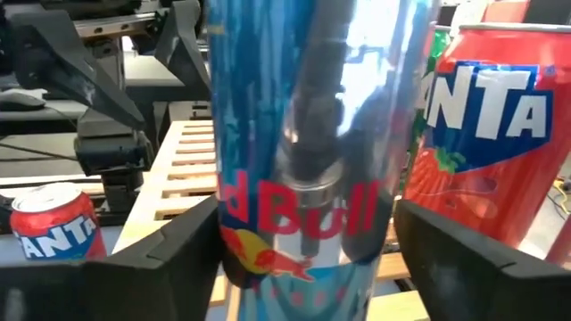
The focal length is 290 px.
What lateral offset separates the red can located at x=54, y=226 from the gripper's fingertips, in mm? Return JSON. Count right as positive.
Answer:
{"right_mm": -233}
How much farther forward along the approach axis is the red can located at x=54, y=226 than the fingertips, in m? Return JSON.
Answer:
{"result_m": 0.137}
